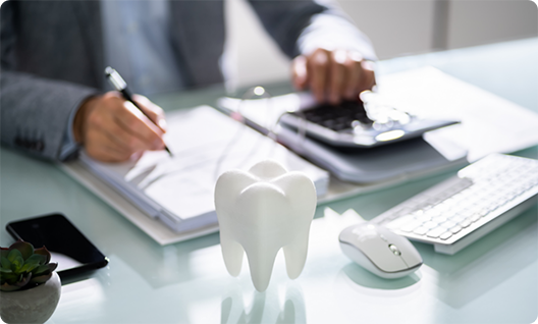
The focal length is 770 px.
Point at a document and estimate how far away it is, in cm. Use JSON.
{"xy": [194, 167], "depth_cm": 93.7}
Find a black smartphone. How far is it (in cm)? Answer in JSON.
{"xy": [60, 244], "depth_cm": 79.2}
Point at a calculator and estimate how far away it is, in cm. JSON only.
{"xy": [359, 122], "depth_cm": 101.4}
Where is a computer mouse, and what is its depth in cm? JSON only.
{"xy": [380, 251], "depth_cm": 74.3}
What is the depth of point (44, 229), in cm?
82.1
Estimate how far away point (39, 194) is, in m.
0.936
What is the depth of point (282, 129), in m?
1.043
